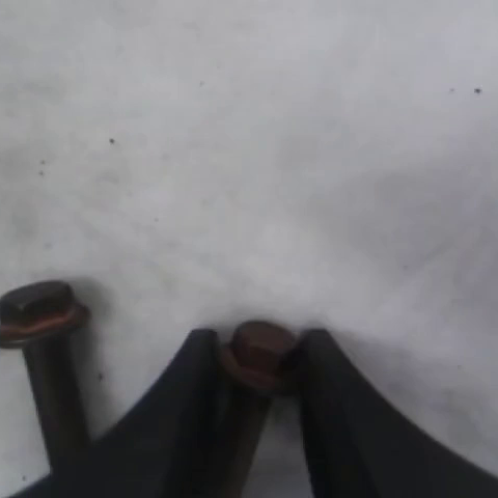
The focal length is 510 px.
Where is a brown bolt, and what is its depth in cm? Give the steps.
Position in the image: (40, 313)
Endpoints: (21, 287), (84, 419)
Size in pixels = √((84 - 21)² + (419 - 287)²) = 146 px
Physical size ≈ 3.6 cm
Distance = focal length · physical size / size in pixels = 510 · 3.6 / 146 = 12.6 cm
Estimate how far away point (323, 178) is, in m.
0.124
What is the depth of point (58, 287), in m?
0.118
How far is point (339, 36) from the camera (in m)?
0.119
